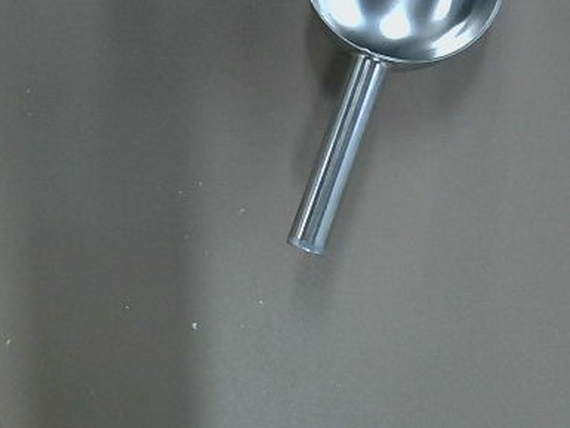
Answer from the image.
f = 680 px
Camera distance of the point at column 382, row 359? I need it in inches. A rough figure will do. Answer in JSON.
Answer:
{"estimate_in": 15}
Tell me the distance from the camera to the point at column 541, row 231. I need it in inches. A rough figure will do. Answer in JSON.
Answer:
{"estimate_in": 15}
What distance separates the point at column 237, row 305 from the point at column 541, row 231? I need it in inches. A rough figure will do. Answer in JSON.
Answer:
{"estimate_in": 7}
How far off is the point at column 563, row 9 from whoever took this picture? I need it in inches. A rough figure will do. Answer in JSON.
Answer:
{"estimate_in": 14}
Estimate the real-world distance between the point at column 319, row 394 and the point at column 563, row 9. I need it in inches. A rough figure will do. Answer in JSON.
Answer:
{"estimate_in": 10}
